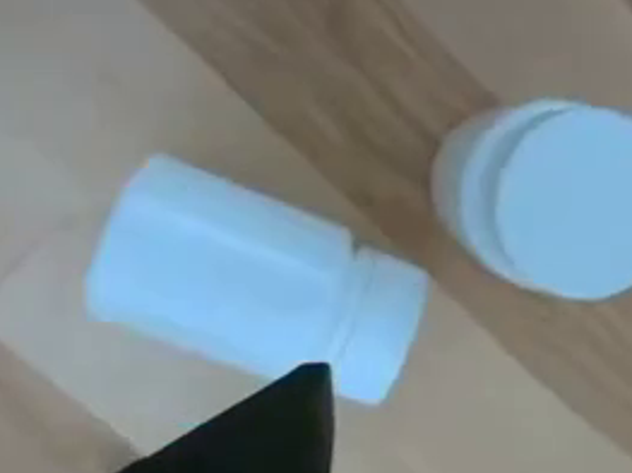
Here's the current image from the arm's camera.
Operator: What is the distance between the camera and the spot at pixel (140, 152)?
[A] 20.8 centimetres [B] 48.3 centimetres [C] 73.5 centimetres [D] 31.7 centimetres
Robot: A
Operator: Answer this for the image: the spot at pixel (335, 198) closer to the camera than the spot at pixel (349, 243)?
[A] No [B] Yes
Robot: A
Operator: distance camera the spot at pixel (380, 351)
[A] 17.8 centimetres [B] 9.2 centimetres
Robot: A
